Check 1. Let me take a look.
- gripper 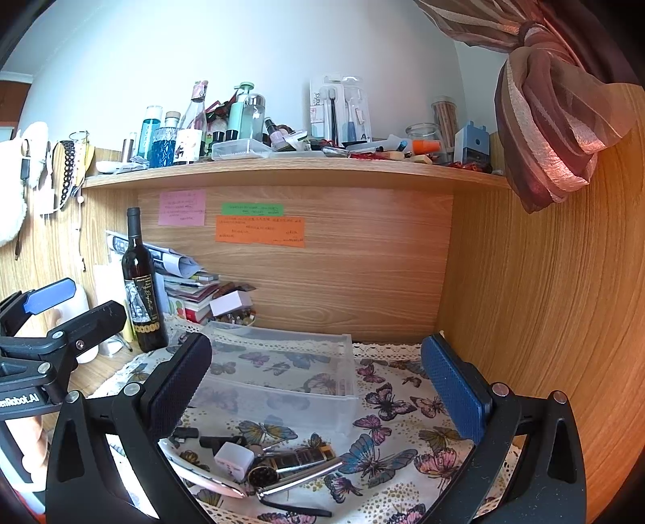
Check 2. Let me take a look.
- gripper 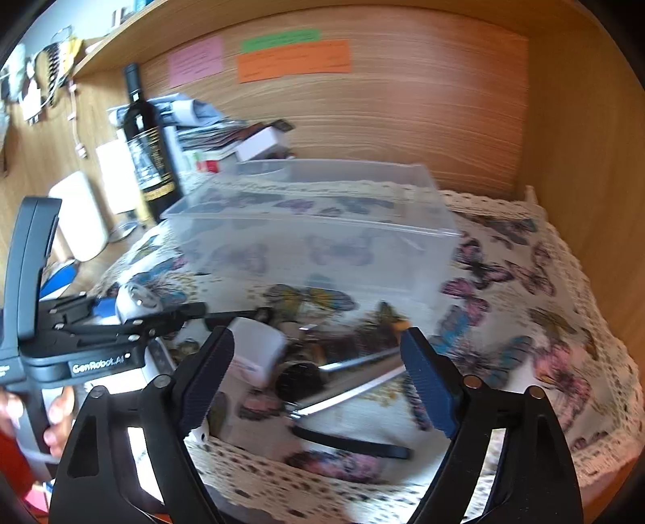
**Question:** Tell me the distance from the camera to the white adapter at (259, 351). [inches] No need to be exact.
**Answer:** 5

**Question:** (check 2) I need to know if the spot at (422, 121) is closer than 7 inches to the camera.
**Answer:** no

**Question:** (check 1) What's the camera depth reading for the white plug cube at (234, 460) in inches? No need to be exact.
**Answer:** 7

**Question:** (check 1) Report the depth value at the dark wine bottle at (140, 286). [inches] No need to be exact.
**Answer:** 15

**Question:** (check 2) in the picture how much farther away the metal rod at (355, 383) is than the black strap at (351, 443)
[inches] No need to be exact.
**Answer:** 1

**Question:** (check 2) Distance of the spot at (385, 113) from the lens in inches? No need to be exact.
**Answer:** 14

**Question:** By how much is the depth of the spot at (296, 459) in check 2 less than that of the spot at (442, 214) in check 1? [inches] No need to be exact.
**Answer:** 14

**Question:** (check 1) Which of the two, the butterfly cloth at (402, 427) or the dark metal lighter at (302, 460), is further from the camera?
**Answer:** butterfly cloth

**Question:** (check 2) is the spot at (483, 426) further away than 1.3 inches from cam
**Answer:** yes

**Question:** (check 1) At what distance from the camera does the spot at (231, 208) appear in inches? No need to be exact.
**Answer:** 20

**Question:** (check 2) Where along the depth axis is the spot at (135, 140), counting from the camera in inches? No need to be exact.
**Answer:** 10

